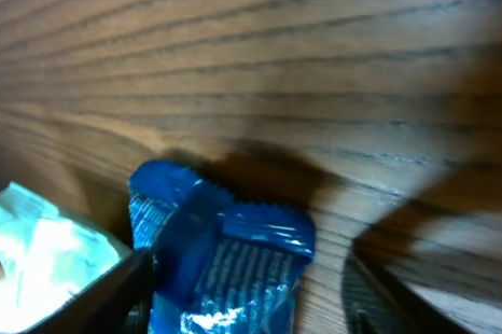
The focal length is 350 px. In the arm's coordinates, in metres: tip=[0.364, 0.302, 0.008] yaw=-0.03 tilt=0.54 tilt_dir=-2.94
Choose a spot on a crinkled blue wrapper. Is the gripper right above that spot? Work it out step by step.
Crinkled blue wrapper: at (233, 248)
Going straight down, the gripper lands at: (246, 266)
Offset right in the picture ≈ -0.002 m
Offset up in the picture ≈ 0.008 m
Picture right, in the arm's axes = (cos(yaw), sin(yaw)) = (cos(-0.03), sin(-0.03)) = (1.000, -0.030)
Picture up, in the arm's axes = (-sin(yaw), cos(yaw)) = (0.030, 1.000)
Move = offset right × picture right + offset up × picture up = -0.002 × (1.000, -0.030) + 0.008 × (0.030, 1.000) = (-0.002, 0.008) m
Goal = tip + move = (0.364, 0.302) + (-0.002, 0.008) = (0.362, 0.310) m
Distance to move = √((-0.002)² + 0.008²) = 0.008 m
Lined up (within 0.02 m)? 0.008 < 0.02, so yes
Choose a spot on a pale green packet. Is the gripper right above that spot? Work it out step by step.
Pale green packet: at (55, 251)
Going straight down, the gripper lands at: (246, 266)
Offset right in the picture ≈ -0.074 m
Offset up in the picture ≈ -0.024 m (measured parallel to the ground, though from here the point appears above the landing spot)
Picture right, in the arm's axes = (cos(yaw), sin(yaw)) = (cos(-0.03), sin(-0.03)) = (1.000, -0.030)
Picture up, in the arm's axes = (-sin(yaw), cos(yaw)) = (0.030, 1.000)
Move = offset right × picture right + offset up × picture up = -0.074 × (1.000, -0.030) + (-0.024) × (0.030, 1.000) = (-0.075, -0.022) m
Goal = tip + move = (0.364, 0.302) + (-0.075, -0.022) = (0.289, 0.280) m
Distance to move = √((-0.075)² + (-0.022)²) = 0.078 m
Lined up (within 0.02 m)? 0.078 ≥ 0.02, so no
